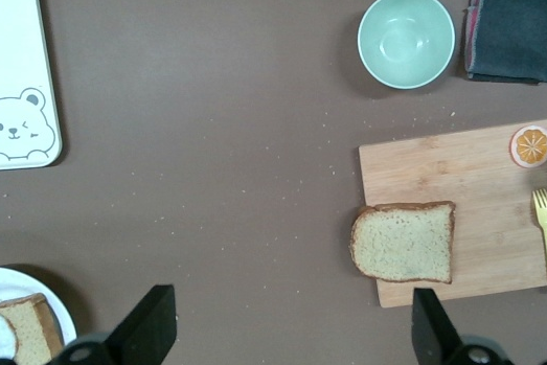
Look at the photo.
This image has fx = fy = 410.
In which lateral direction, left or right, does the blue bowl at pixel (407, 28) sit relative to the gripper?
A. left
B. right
B
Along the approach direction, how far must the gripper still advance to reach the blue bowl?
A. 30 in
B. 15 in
B
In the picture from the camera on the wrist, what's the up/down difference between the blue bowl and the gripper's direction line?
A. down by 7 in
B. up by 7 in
B
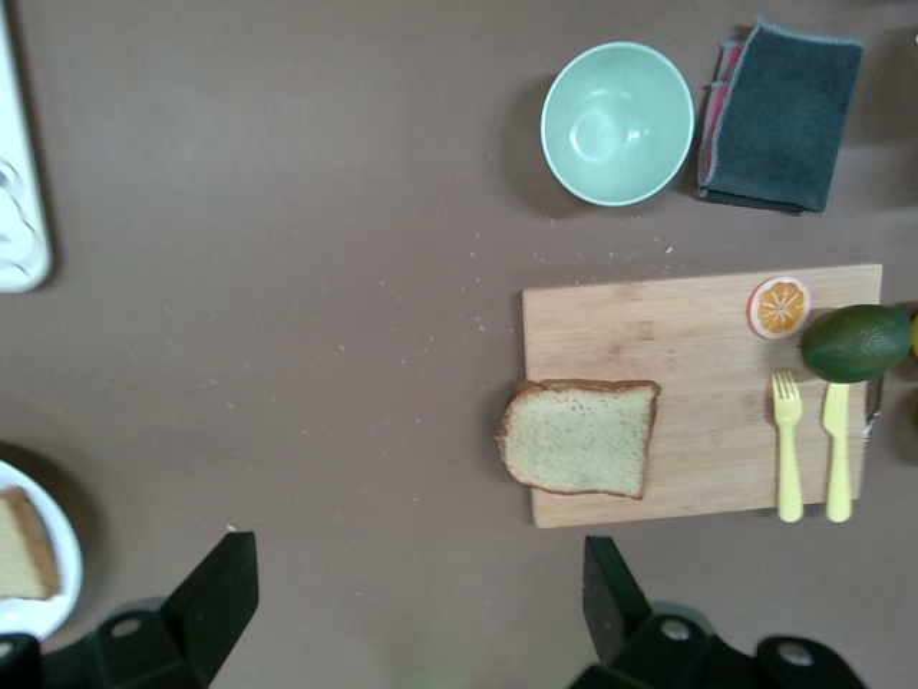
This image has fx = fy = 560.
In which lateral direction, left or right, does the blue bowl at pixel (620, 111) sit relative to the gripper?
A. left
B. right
B
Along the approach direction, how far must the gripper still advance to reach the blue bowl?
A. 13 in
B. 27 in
A
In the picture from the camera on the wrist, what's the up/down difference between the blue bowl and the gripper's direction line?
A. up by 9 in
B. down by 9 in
A
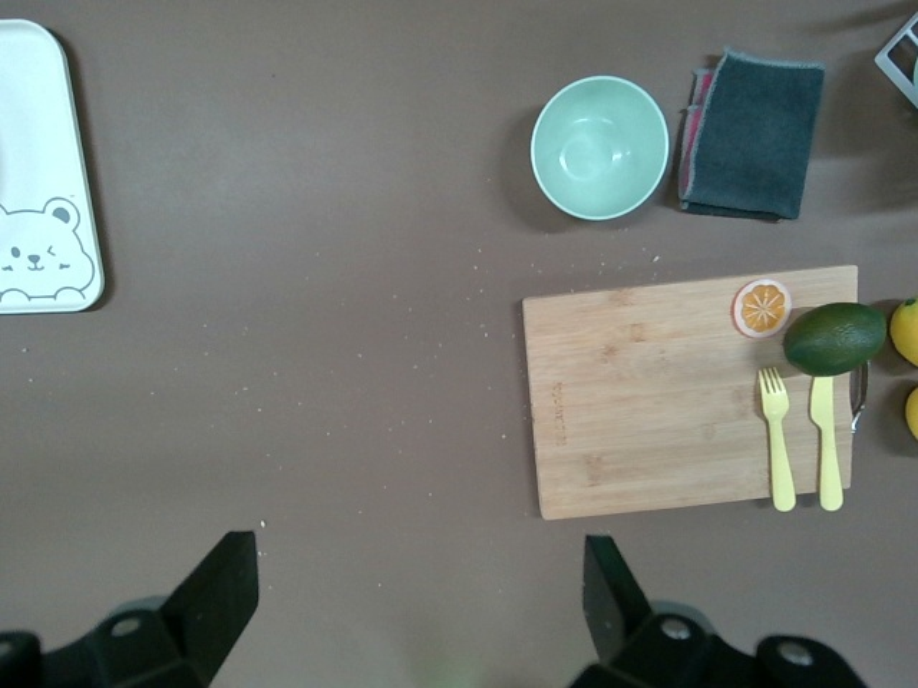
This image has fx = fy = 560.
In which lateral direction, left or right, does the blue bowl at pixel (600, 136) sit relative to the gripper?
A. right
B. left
A
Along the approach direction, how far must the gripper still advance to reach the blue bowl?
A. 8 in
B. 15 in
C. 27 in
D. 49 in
B
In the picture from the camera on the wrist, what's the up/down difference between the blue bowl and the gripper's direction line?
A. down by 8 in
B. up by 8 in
B
